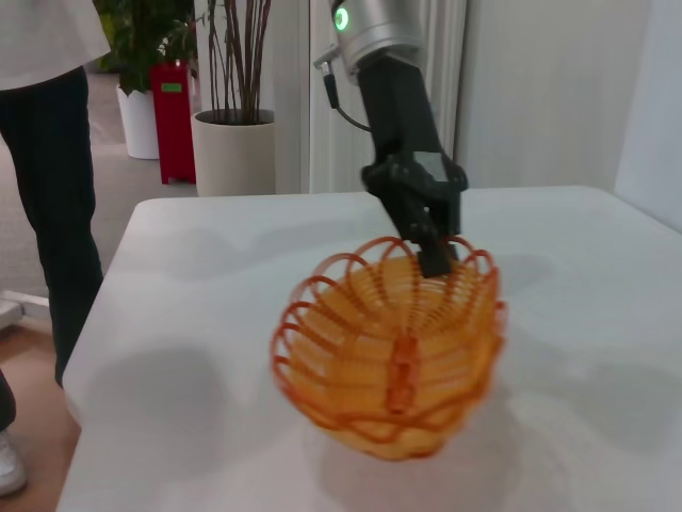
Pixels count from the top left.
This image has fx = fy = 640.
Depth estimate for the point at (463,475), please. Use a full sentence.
The point at (463,475) has a depth from the camera of 35.7 centimeters.
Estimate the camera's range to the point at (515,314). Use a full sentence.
The point at (515,314) appears at a camera distance of 53.0 centimeters.
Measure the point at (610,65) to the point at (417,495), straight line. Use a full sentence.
The segment joining the point at (610,65) and the point at (417,495) has a length of 97.8 centimeters.
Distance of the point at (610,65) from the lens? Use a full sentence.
From the lens, the point at (610,65) is about 110.7 centimeters away.
